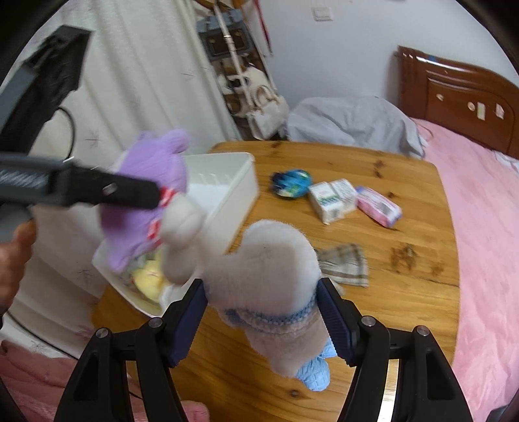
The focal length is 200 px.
Operator: If the robot grabbed the blue knitted collar when it meant to grab the yellow plush, did it err to the left or right?
A) right
B) left
Robot: A) right
Operator: Would pushing the pink packet at <378, 206> to the left, as seen from the camera, move it toward the blue knitted collar?
A) yes
B) no
Robot: A) yes
Operator: Viewed upside down, would the yellow plush look higher in the photo than the blue pouch?
A) no
B) yes
Robot: B) yes
Operator: If motion from the yellow plush's position to the plaid bow's position continued one more equal step, would it end up to the left or right of the plaid bow?
A) right
B) left
Robot: A) right
Operator: Scanning the photo from top to bottom, do you reach the blue knitted collar after the pink packet at <378, 206>?
A) yes
B) no
Robot: A) yes
Operator: Reading this image like a line of Arabic text, which would you reach first, the pink packet at <378, 206> or the blue pouch?
A) the pink packet
B) the blue pouch
Robot: A) the pink packet
